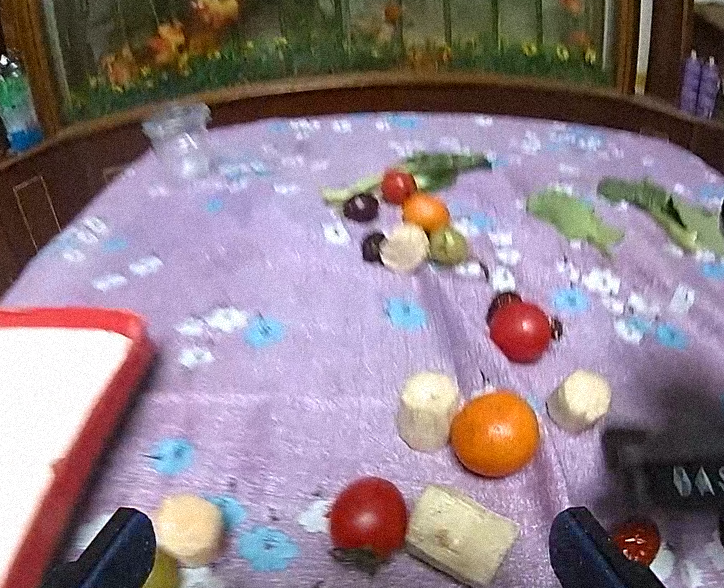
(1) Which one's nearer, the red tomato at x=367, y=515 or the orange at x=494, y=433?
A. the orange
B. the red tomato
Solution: B
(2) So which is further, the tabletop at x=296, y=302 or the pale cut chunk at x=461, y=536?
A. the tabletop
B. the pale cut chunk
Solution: A
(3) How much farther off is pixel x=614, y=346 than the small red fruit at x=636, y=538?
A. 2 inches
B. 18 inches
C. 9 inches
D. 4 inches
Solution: D
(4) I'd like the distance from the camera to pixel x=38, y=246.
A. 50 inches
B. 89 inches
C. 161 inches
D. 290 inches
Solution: A
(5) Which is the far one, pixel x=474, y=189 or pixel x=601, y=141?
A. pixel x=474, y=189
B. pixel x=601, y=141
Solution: B
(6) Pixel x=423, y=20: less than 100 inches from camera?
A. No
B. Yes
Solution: B
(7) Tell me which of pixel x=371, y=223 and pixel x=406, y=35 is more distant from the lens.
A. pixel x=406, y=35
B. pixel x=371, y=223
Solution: A
